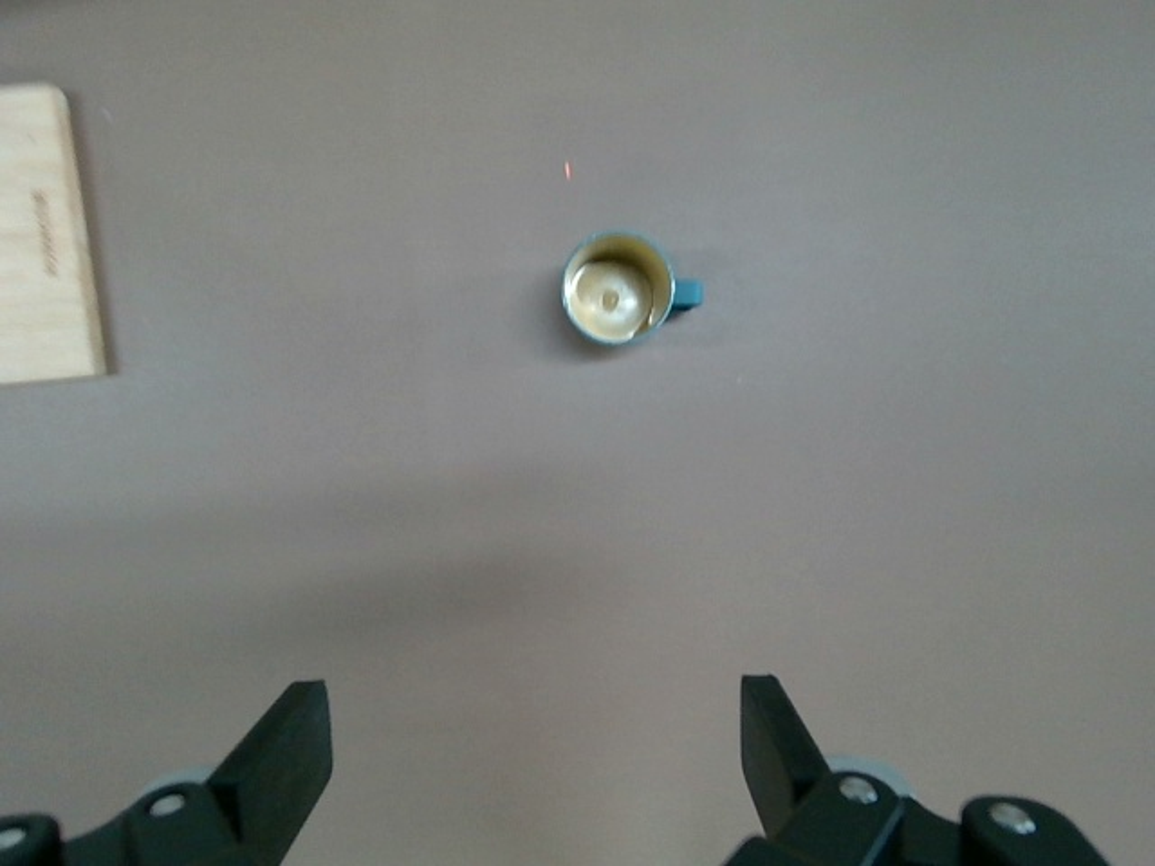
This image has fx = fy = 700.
If someone looks at a mirrored copy of this photo, which side, left or right, should they search for the cutting board @ (49, 316)?
right

If something struck the cutting board @ (49, 316) on its right as seen in the photo, would the cutting board @ (49, 316) move toward the middle or the edge of the frame?
the edge

